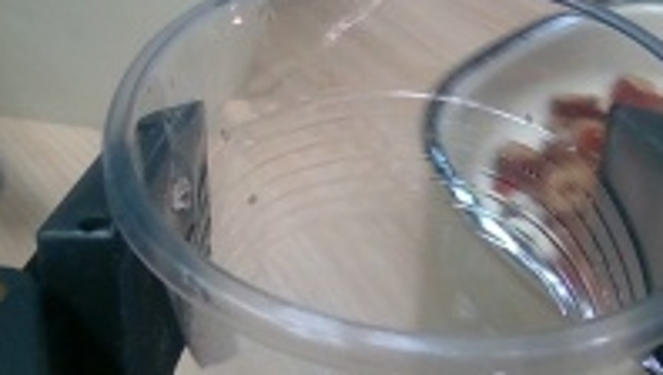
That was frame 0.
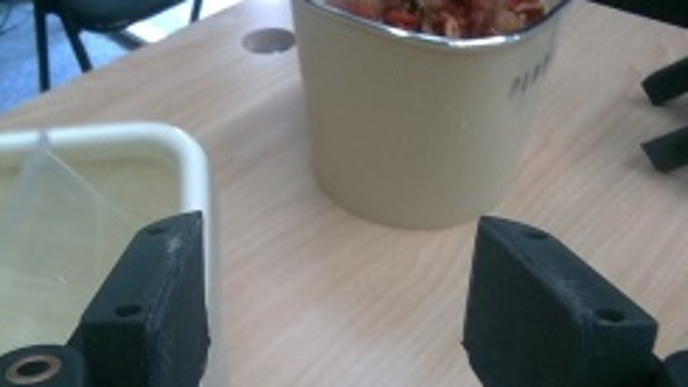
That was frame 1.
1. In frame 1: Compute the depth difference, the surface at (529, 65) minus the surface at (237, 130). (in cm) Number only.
-13.7
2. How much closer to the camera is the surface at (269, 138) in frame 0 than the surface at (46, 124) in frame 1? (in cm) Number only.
34.3
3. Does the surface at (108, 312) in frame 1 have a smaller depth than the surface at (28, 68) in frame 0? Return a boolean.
true
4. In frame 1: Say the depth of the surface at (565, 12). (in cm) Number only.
32.1
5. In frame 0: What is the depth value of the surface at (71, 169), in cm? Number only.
34.1
